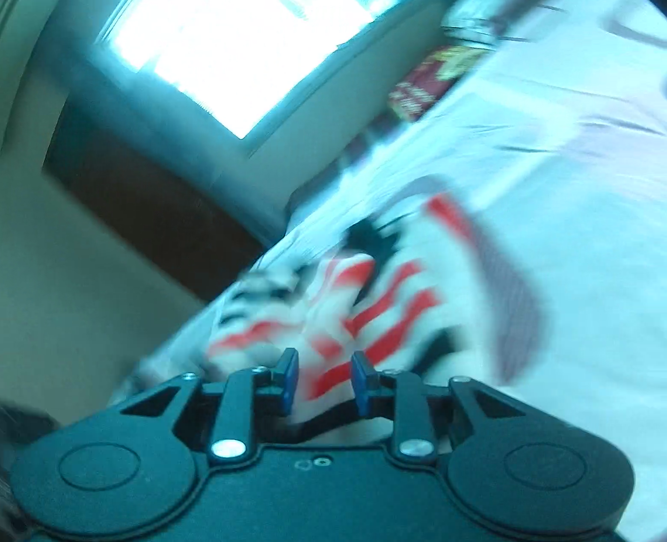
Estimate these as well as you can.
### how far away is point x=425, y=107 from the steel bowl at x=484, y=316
Not in view

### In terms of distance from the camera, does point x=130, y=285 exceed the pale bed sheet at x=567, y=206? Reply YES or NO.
YES

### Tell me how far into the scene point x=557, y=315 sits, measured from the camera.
About 5.5 inches

